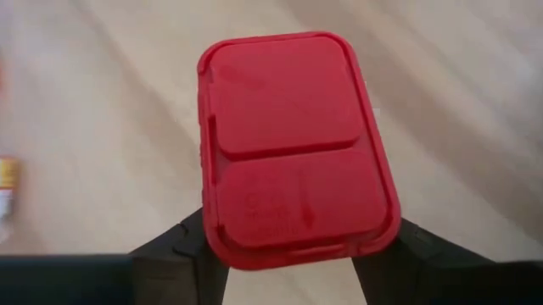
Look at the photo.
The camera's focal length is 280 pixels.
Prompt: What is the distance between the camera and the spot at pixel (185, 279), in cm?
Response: 5.6 cm

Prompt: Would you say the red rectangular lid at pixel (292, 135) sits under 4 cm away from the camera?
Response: no

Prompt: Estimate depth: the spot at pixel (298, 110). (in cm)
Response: 7.4 cm

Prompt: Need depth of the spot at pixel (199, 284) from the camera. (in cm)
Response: 6.4 cm

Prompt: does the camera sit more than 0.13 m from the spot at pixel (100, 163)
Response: yes

